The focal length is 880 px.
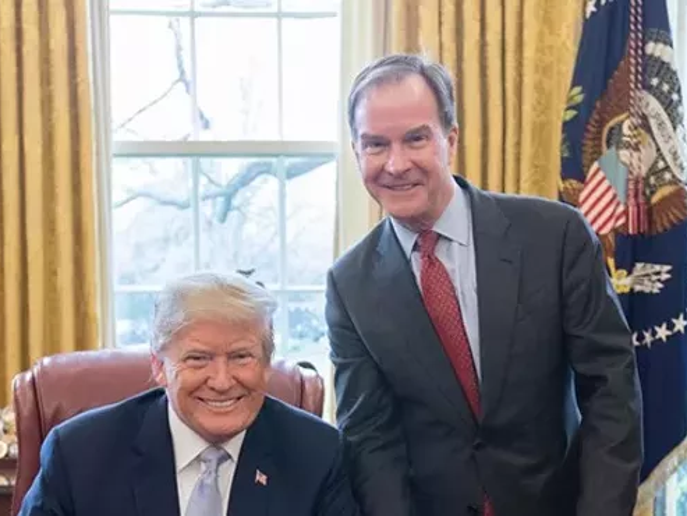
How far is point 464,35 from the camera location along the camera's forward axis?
2.45 meters

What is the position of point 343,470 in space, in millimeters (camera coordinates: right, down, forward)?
(0, 381, 1582)

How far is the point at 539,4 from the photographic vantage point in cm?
246

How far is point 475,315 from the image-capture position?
1.54m

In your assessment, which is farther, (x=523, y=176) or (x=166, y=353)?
(x=523, y=176)

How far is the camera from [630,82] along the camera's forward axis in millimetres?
2318

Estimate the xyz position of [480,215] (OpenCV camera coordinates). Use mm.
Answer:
(240, -75, 1562)

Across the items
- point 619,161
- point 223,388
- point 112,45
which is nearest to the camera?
point 223,388

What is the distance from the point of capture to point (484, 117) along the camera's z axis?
249cm

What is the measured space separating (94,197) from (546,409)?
1.46 m

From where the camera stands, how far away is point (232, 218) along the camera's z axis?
2.85 meters

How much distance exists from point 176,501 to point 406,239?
1.99 ft

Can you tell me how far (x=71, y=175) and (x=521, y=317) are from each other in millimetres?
1455

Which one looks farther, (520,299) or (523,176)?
(523,176)

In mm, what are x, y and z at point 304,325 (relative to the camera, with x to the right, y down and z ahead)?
(-129, 223, 2912)

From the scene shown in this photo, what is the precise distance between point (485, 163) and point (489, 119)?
127mm

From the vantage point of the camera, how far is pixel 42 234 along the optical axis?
95.2 inches

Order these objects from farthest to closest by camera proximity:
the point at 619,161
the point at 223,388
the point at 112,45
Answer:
the point at 112,45, the point at 619,161, the point at 223,388

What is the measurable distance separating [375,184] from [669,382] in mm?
1285

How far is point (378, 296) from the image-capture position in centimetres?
158

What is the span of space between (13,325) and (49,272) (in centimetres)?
18

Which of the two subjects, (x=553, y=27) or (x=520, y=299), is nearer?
(x=520, y=299)

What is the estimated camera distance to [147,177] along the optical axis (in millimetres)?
2808
